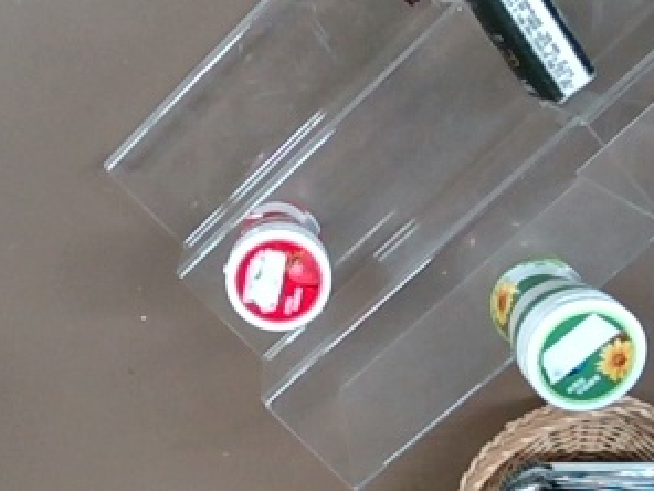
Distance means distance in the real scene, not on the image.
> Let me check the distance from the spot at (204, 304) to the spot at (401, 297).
about 14.2 cm
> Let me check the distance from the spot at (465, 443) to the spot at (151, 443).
about 22.7 cm
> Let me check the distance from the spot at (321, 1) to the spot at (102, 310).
about 25.2 cm
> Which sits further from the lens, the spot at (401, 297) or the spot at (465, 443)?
the spot at (465, 443)
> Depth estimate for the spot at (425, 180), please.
about 58.9 cm
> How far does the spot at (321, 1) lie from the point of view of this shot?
about 55.3 cm
